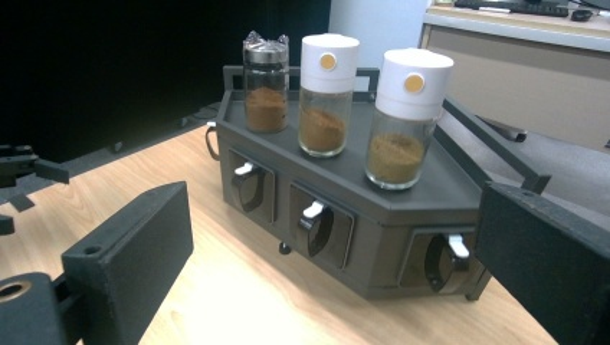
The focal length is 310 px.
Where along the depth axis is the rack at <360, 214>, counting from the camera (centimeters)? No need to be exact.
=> About 30cm
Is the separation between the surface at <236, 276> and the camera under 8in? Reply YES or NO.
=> NO
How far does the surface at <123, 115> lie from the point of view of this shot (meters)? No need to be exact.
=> About 1.60m
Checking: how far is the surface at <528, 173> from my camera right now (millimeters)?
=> About 273mm
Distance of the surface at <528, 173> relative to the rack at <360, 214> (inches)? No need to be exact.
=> About 6in
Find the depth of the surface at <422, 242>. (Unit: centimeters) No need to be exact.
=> About 30cm
